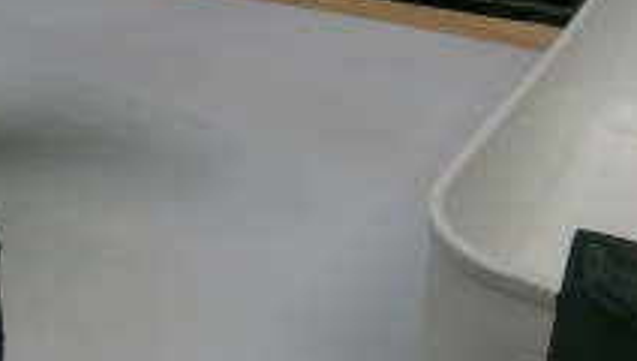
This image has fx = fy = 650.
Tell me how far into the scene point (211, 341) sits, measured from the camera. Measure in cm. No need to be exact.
23 cm
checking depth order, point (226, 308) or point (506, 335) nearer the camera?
point (506, 335)
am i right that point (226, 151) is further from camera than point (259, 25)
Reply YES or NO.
NO
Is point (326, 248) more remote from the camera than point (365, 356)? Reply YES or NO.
YES
